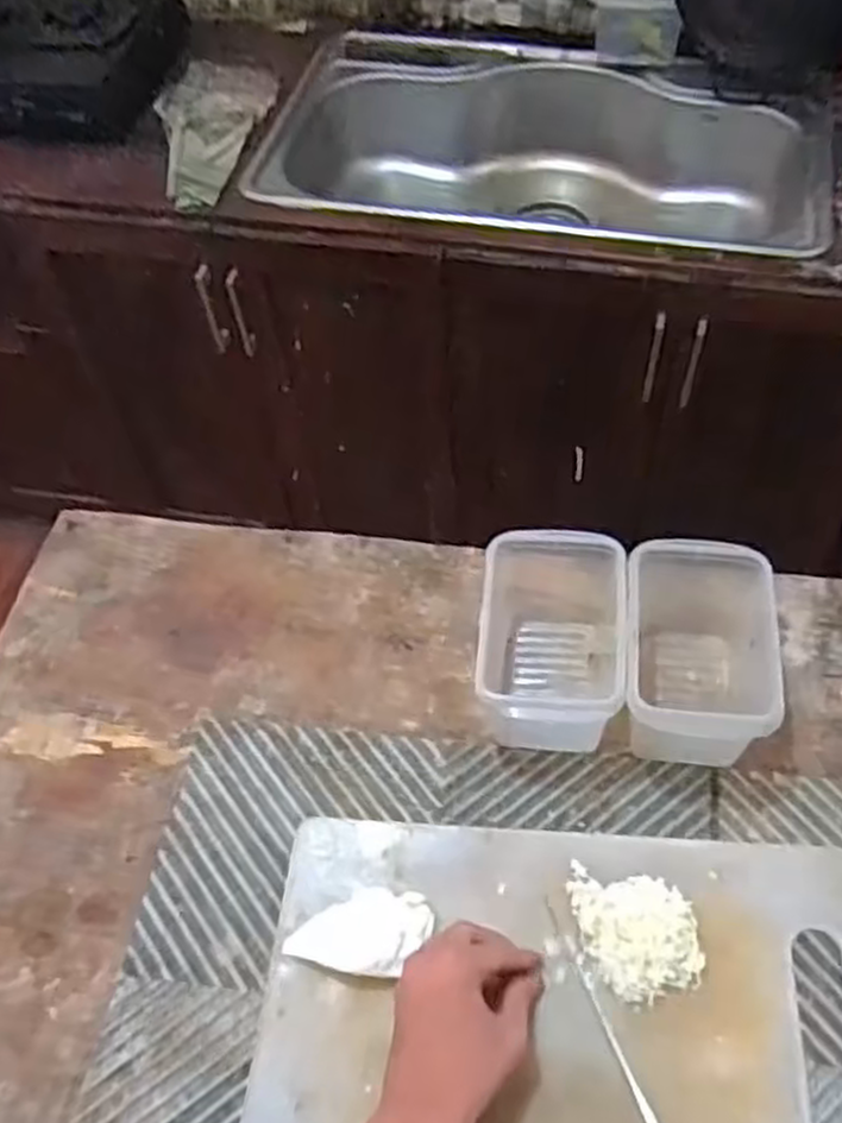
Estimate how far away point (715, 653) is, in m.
0.63
